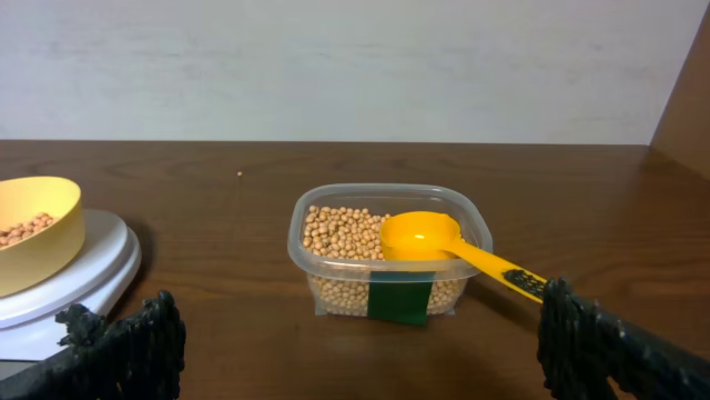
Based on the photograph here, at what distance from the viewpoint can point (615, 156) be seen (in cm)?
59.1

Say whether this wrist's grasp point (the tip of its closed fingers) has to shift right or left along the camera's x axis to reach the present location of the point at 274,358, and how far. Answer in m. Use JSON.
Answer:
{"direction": "left", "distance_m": 0.058}

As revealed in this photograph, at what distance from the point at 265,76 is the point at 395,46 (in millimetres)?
203

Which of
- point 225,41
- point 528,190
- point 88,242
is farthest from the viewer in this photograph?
point 225,41

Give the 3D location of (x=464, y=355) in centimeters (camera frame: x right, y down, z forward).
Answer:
(8.6, 12.0, 27.3)

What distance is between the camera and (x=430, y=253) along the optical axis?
272 mm

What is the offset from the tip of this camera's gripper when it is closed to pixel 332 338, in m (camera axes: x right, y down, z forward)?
(-0.015, 0.076, 0.190)

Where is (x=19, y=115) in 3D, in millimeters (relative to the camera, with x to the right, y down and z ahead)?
(-541, -135, 581)

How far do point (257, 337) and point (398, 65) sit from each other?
0.438 m

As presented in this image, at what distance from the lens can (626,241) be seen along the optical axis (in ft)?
1.295

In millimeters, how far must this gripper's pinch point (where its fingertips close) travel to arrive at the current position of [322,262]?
160

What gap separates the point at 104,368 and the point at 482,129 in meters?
0.622

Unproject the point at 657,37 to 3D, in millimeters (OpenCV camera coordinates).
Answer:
(462, -243, 539)

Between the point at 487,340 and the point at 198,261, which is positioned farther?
the point at 198,261

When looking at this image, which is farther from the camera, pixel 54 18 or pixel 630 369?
pixel 54 18

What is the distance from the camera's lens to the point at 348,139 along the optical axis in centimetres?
61.5

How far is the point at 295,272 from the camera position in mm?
347

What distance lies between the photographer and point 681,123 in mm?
573

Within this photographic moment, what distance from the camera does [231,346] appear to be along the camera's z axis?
277mm

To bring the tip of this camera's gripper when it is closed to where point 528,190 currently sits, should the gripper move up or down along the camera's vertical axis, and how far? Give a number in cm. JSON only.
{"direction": "up", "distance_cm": 4.5}

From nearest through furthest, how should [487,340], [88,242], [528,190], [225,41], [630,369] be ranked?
[630,369], [487,340], [88,242], [528,190], [225,41]

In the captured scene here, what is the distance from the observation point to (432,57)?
54.7 cm

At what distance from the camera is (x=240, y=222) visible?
16.27 inches

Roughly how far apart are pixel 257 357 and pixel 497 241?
27.1 cm

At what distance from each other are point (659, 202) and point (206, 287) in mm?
560

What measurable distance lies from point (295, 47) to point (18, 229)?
0.396 metres

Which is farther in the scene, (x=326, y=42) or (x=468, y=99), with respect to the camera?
(x=468, y=99)
